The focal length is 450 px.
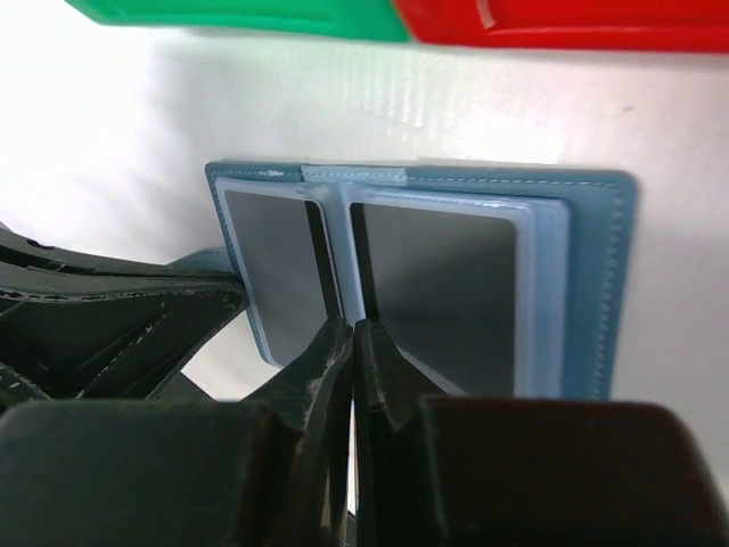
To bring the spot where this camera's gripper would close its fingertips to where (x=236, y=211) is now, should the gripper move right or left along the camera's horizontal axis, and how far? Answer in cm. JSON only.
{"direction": "left", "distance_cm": 4.8}

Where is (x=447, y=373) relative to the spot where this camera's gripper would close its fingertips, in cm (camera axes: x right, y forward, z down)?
(3.0, -0.4, 1.5)

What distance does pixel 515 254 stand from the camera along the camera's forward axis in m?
0.114

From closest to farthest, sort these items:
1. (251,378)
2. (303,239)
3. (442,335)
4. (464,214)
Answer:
(464,214) → (442,335) → (303,239) → (251,378)

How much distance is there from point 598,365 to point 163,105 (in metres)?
0.194

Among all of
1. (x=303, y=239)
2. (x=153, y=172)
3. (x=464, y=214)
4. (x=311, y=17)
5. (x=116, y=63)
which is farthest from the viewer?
(x=153, y=172)

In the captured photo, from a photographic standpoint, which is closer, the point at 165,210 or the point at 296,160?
the point at 296,160

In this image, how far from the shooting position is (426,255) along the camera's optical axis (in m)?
0.131

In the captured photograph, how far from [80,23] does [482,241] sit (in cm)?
21.6

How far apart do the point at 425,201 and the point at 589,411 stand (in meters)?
0.096

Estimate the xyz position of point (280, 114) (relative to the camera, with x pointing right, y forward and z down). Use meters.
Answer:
(-0.028, 0.154, -0.054)

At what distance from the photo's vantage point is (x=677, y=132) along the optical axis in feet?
0.295

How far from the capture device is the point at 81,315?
156 mm

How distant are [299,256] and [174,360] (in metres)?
0.071

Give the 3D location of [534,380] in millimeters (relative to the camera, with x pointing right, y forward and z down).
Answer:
(50, 127, 31)

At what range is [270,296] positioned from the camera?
191mm

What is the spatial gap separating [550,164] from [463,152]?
0.075 feet

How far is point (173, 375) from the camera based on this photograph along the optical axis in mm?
183

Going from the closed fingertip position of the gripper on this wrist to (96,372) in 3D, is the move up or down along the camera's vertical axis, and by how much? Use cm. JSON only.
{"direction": "down", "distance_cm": 2.0}

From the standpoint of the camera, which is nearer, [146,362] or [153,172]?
[146,362]

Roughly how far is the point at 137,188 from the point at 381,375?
207 mm

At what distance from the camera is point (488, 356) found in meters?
0.133

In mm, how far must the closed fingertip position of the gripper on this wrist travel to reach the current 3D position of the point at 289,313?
47

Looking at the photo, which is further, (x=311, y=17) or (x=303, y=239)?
(x=303, y=239)

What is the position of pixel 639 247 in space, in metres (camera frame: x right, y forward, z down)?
(0.064, 0.103, -0.005)

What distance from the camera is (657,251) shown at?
3.97 inches

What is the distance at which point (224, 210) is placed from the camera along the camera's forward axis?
0.610 ft
